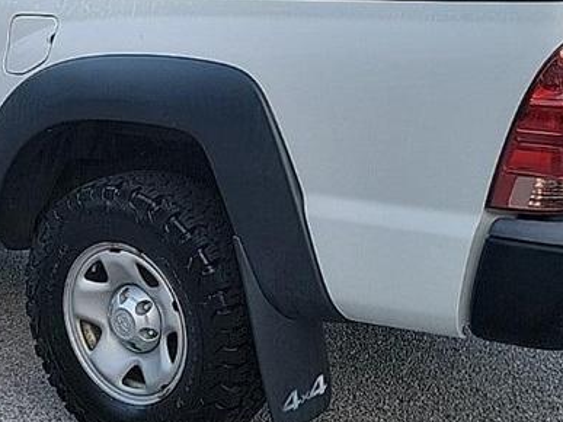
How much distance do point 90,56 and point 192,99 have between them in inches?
15.4

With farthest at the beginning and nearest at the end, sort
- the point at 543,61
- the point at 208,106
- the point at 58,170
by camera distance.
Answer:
1. the point at 58,170
2. the point at 208,106
3. the point at 543,61

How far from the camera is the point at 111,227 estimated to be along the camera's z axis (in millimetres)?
2829

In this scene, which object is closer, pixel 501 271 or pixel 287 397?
pixel 501 271

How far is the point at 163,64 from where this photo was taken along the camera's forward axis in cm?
266

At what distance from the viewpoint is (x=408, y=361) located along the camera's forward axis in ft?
12.2

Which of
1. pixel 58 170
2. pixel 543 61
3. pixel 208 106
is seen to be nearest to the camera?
pixel 543 61

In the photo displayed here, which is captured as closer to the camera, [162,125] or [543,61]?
[543,61]

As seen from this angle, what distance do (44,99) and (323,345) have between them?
1043mm

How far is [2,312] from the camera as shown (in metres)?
4.09

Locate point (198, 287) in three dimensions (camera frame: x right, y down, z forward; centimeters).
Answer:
(-22, 20, 270)

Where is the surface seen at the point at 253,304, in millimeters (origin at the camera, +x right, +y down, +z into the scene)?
(-74, 239, 2658)

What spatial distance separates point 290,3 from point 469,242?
69cm

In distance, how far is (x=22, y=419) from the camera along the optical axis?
10.5 ft

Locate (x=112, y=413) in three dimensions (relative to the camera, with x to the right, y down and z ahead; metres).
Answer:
(-0.49, 0.58, 2.97)

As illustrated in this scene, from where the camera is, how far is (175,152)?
2.93 metres

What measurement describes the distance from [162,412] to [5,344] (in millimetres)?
1142

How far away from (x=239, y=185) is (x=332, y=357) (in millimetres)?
1338

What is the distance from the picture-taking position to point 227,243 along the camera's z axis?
107 inches

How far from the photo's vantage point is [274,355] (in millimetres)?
2700

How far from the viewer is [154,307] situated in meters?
2.88

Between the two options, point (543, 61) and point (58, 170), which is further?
point (58, 170)

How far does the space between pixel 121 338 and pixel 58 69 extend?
792mm
